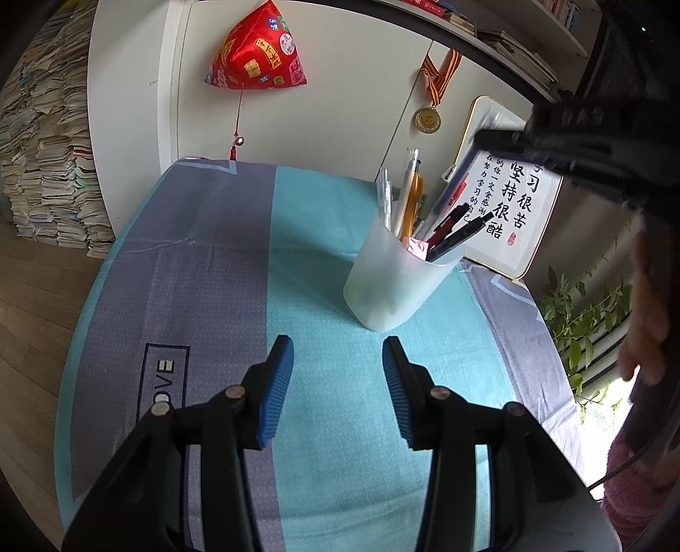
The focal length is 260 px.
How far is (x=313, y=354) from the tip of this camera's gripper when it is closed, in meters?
0.078

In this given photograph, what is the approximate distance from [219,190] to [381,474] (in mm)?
354

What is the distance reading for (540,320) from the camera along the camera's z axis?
1.045 ft

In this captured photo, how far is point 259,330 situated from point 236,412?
5.32 inches

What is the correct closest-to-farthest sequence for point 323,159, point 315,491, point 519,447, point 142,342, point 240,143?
point 519,447, point 315,491, point 142,342, point 240,143, point 323,159

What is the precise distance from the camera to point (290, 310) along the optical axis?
0.221 meters

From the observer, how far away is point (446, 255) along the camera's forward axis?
7.73 inches

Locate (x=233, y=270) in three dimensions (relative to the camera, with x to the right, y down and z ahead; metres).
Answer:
(-0.101, -0.007, 0.229)

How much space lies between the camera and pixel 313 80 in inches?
16.87

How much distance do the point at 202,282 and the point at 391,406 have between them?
0.193m

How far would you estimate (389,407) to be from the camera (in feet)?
0.612

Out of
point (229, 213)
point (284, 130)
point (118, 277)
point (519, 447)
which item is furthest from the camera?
point (284, 130)

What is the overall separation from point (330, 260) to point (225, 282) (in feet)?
0.361

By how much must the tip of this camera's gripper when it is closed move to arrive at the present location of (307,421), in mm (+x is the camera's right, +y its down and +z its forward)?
(-24, 68, 34)

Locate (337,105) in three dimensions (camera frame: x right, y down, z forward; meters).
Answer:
(-0.009, -0.374, 0.481)

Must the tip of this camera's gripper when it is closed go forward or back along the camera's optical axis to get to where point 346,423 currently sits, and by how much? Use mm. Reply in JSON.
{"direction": "forward", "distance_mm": 40}

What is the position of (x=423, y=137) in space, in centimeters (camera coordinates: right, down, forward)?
(19.8, -34.2, 54.9)

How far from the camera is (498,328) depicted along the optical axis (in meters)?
0.280

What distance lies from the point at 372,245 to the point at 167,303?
0.177 meters

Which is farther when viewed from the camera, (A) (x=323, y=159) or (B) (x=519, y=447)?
(A) (x=323, y=159)

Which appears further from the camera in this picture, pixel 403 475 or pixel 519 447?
pixel 403 475

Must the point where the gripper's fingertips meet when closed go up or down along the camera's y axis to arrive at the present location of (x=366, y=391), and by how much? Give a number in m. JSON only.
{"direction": "down", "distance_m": 0.055}

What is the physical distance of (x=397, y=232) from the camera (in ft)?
0.667

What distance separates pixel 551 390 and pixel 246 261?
402 millimetres

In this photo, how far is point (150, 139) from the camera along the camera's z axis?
40.3 cm

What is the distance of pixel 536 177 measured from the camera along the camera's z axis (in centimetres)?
29.4
